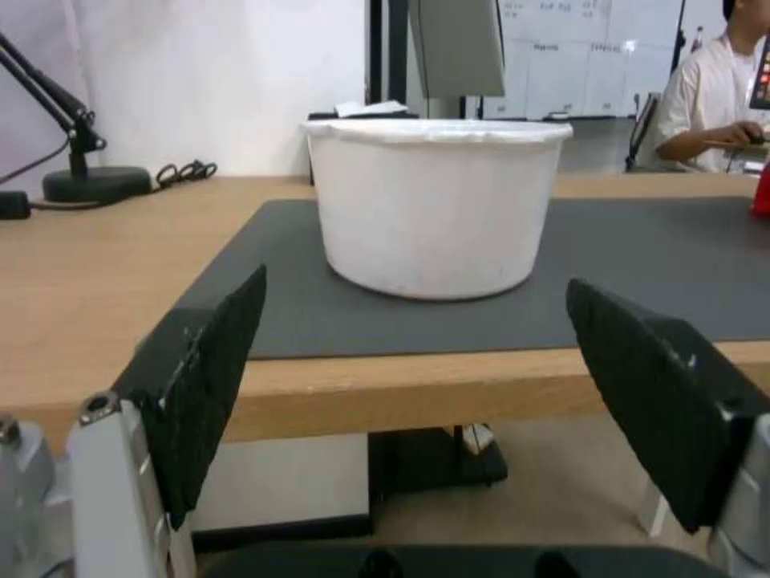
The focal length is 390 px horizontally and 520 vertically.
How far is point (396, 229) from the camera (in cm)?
27.8
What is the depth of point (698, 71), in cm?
185.1
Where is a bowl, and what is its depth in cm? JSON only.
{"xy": [436, 204], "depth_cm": 26.8}
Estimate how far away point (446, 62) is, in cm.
191.4
